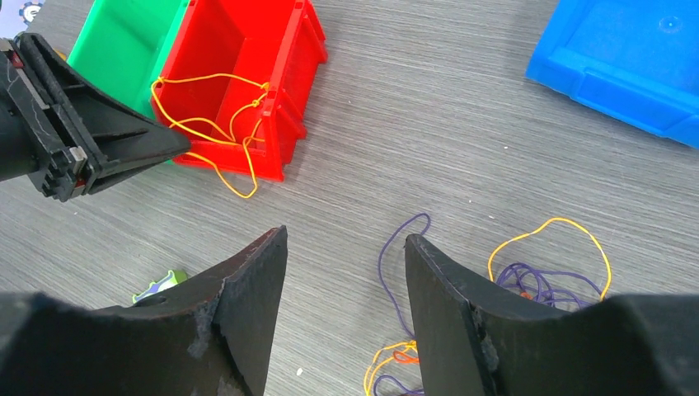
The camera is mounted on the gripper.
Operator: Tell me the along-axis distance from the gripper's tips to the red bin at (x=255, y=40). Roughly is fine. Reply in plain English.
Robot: About 0.31 m along the axis.
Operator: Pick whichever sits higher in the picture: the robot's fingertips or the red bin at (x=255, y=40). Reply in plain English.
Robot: In the picture, the red bin at (x=255, y=40) appears higher than the robot's fingertips.
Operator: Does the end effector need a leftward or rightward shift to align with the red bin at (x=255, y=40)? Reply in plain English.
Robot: Pretty sure it's left.
